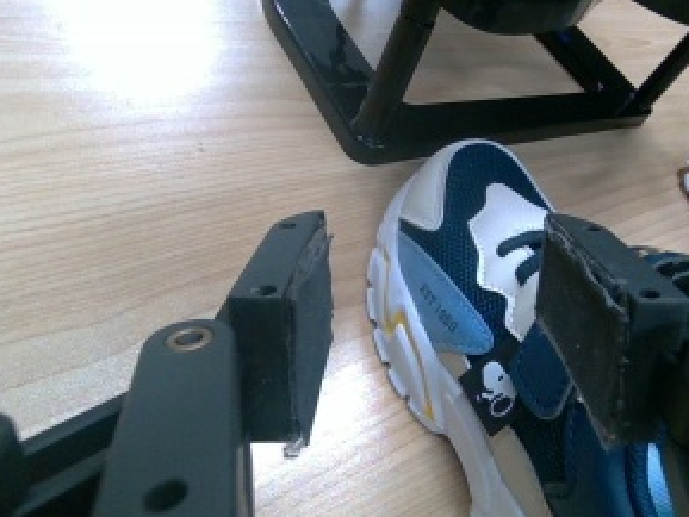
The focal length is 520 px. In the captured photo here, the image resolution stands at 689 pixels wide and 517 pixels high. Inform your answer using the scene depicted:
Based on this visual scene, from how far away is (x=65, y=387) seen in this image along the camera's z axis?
170 millimetres

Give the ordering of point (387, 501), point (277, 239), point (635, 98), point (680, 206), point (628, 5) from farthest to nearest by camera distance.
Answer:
point (628, 5) → point (635, 98) → point (680, 206) → point (387, 501) → point (277, 239)

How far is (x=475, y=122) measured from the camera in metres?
0.294

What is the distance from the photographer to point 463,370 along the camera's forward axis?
0.572 ft

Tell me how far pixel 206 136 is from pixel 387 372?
13.5 centimetres

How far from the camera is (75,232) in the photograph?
0.659 ft

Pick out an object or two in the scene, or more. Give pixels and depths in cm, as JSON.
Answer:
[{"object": "black rack", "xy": [435, 108], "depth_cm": 28.8}]

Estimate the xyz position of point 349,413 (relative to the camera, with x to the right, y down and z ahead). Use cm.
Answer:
(0.2, 5.6, 18.8)

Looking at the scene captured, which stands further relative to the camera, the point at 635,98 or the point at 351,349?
the point at 635,98

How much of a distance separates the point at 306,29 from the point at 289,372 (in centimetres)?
25.7

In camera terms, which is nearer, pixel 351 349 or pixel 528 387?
pixel 528 387

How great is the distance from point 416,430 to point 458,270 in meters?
0.062

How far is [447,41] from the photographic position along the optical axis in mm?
359

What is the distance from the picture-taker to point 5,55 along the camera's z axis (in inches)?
9.45

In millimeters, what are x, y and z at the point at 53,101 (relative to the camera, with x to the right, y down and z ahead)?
(-122, -66, 233)

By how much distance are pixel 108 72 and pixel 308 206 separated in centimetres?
11.2

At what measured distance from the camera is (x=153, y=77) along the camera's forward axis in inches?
10.13

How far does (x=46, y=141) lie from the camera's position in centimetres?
22.0
